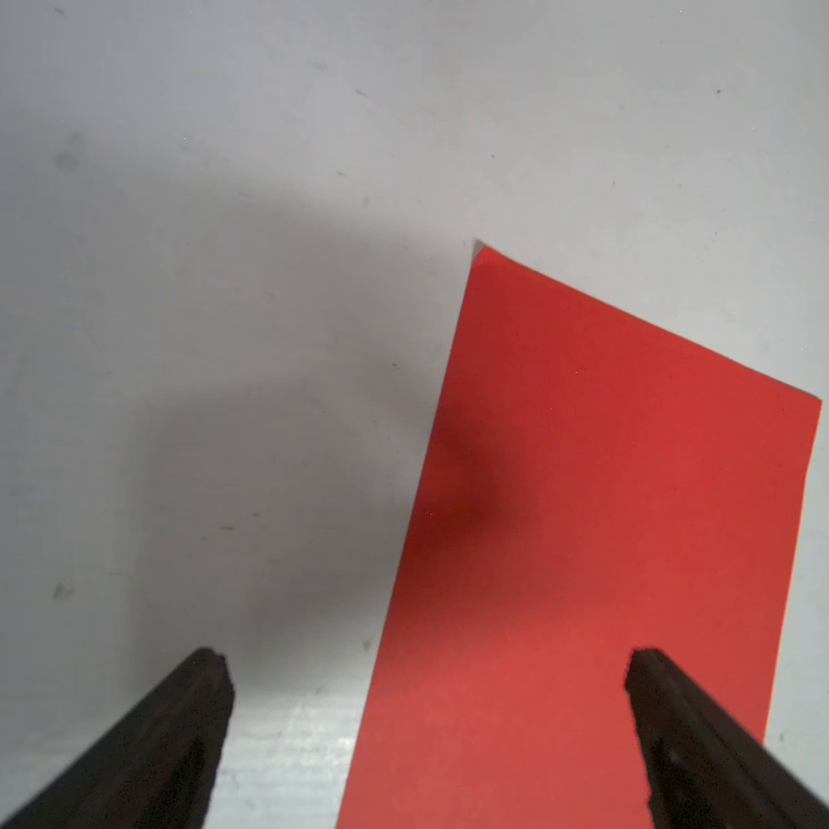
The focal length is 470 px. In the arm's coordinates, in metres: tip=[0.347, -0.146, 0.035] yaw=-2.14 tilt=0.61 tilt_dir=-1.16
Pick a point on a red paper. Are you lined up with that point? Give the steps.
Red paper: pixel (602, 533)
Where the gripper would land if lowered straight down: (396, 621)
Gap right in the image ≈ 0.064 m
Gap up in the image ≈ 0.016 m
Image right, in the arm's axes = (cos(yaw), sin(yaw)) = (cos(-2.14), sin(-2.14)) = (-0.539, -0.842)
Image up, in the arm's axes = (-sin(yaw), cos(yaw)) = (0.842, -0.539)
Move = gap right · image right + gap up · image up = 0.064 · (-0.539, -0.842) + 0.016 · (0.842, -0.539) = (-0.021, -0.063) m
New position = tip + move = (0.347, -0.146) + (-0.021, -0.063) = (0.326, -0.209) m
Distance to move = √((-0.021)² + (-0.063)²) = 0.066 m
Lined up (within 0.02 m)? 0.066 ≥ 0.02, so no
